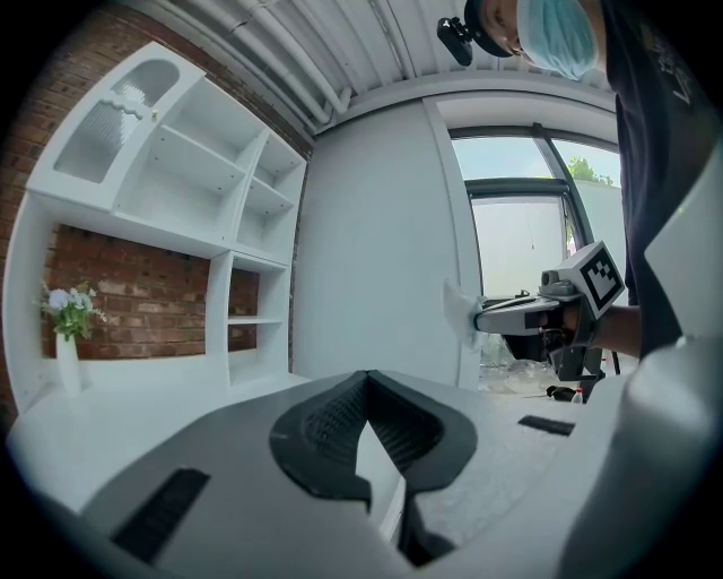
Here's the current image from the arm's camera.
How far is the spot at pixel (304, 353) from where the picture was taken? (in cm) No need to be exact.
111 cm

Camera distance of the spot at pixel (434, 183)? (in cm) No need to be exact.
88 cm

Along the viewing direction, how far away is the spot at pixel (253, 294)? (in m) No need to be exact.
0.90 m

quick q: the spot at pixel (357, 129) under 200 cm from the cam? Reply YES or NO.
YES

